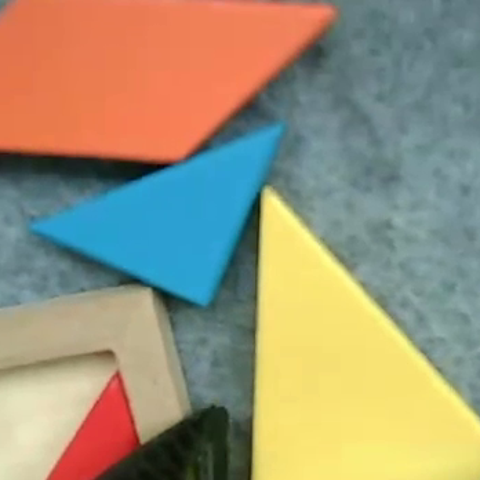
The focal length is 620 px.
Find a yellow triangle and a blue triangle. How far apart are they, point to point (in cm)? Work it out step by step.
Yellow triangle: pixel (367, 446), depth ≈ 12.0 cm
Blue triangle: pixel (167, 226), depth ≈ 10.8 cm
Gap in the image plane ≈ 5.5 cm
Depth gap = 12.0 - 10.8 = 1.2 cm
Straight-line distance = √(gap in the image plane² + depth gap²) = √(5.5² + 1.2²) = 5.6 cm
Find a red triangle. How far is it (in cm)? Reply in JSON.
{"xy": [106, 439], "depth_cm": 12.0}
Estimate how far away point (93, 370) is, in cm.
12.2
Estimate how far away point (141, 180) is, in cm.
10.6
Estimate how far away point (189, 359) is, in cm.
12.5
